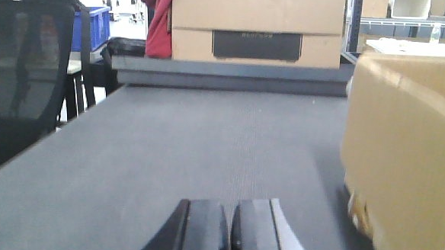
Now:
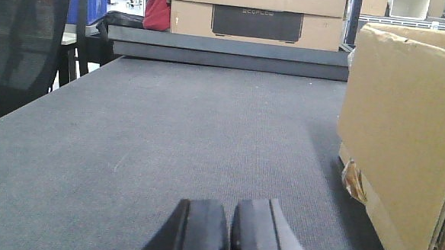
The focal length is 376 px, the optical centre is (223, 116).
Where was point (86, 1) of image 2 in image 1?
[89, 29]
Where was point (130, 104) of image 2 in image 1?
[136, 138]
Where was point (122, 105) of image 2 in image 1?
[128, 140]
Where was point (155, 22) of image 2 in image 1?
[156, 50]
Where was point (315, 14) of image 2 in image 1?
[313, 33]
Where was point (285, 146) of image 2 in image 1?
[290, 176]
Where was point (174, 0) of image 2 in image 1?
[174, 28]
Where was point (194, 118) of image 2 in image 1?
[200, 150]
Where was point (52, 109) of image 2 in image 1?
[61, 149]
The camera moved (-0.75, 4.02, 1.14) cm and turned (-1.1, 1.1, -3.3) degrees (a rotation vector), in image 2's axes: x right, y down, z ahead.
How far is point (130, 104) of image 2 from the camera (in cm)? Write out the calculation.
In image 1: (136, 138)
Lens distortion: small
With the camera's turn undone = (136, 138) rotated by (1.1, -1.1, 3.3) degrees = (128, 126)
Disparity in y = 126 - 104 = 22 px
Pixels from centre = 126 - 116 = 10 px
Depth = (focal length · move down - pixels from centre · move ahead) / disparity = (376 · 4.02 - 10 · 1.14) / 22 = (1511.52 - 11.4) / 22 = 1500.12 / 22 = 68.2 cm
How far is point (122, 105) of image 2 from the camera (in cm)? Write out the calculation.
In image 1: (128, 140)
Lens distortion: small
With the camera's turn undone = (128, 140) rotated by (1.1, -1.1, 3.3) degrees = (119, 127)
Disparity in y = 127 - 105 = 22 px
Pixels from centre = 127 - 116 = 11 px
Depth = (focal length · move down - pixels from centre · move ahead) / disparity = (376 · 4.02 - 11 · 1.14) / 22 = (1511.52 - 12.54) / 22 = 1498.98 / 22 = 68.1 cm
